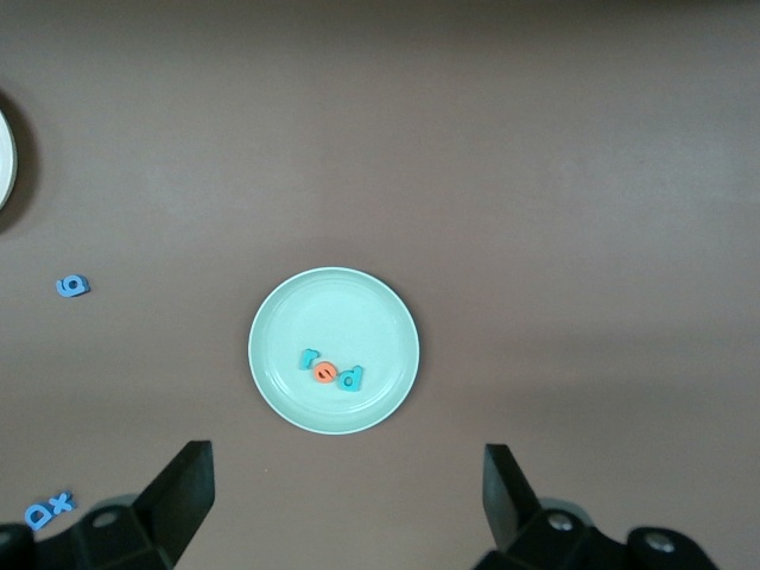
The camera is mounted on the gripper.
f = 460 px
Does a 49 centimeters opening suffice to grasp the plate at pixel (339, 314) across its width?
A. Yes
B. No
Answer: A
